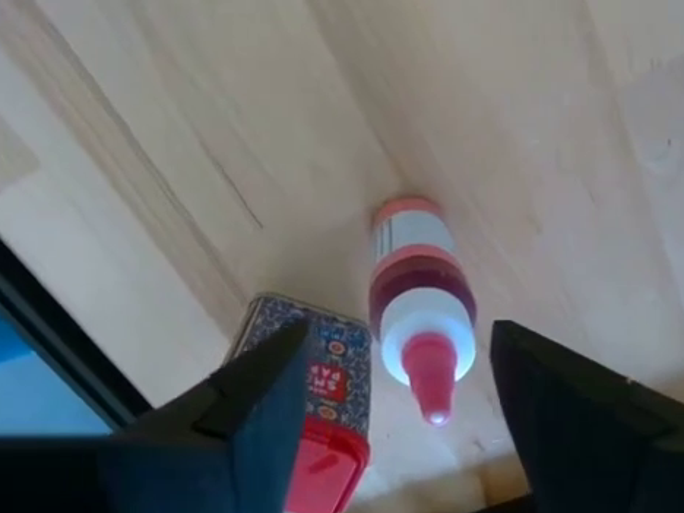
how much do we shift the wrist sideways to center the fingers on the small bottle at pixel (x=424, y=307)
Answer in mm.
7 right
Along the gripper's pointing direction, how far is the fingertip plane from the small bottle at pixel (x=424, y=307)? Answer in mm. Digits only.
26
